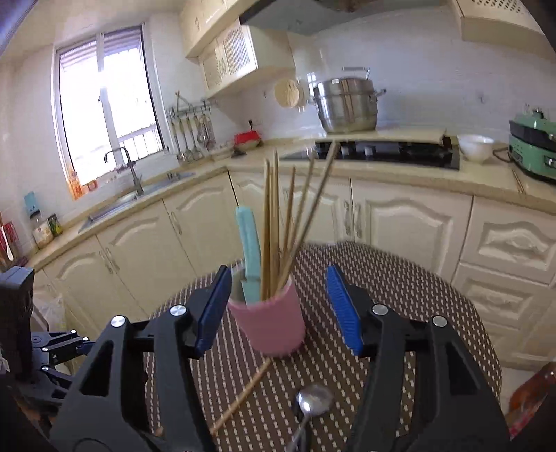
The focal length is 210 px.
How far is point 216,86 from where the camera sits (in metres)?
1.32

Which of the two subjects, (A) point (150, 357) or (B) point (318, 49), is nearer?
(A) point (150, 357)

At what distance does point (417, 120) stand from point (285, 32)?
0.97m

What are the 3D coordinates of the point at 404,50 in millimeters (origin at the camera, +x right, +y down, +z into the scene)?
(579, -760, 643)

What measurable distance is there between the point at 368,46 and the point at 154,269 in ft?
5.30

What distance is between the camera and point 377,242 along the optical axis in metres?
0.67

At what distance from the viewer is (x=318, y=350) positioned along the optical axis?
0.25 meters

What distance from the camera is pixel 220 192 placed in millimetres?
1216

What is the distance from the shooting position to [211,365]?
0.810 ft

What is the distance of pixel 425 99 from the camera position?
2.320ft

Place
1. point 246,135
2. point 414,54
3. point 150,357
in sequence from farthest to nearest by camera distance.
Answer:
point 246,135 > point 414,54 > point 150,357

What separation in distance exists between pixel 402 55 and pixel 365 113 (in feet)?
1.36

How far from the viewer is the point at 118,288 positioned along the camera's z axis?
841mm

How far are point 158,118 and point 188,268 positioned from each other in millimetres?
1128

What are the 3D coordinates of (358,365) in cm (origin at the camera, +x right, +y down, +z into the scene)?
(10.1, 19.2, 21.0)

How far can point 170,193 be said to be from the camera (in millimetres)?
1005

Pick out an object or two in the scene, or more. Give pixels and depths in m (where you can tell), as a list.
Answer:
- stove [382,153]: 0.689 m
- chopstick [243,396]: 0.196 m
- steel pot [348,104]: 0.732 m
- sink [136,195]
- spoon [313,405]
- cup [269,322]: 0.203 m

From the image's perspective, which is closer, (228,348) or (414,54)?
(228,348)
